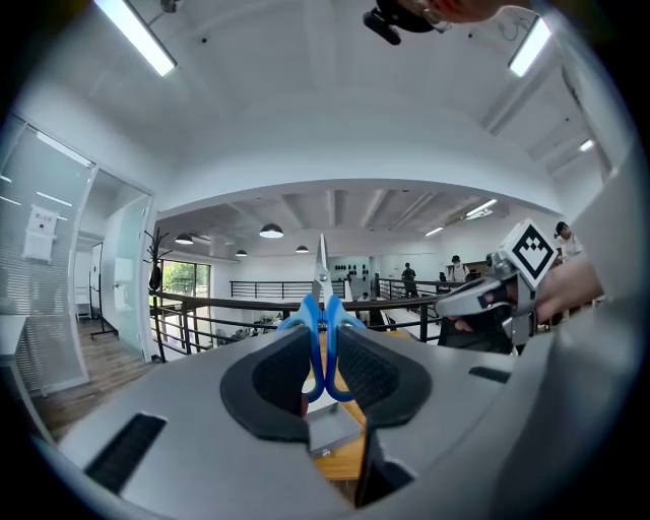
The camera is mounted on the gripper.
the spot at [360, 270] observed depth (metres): 7.75
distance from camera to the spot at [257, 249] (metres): 7.23
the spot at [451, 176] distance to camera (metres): 1.30
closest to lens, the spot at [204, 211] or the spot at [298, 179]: spot at [298, 179]
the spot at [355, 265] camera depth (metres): 7.76
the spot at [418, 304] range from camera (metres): 1.22
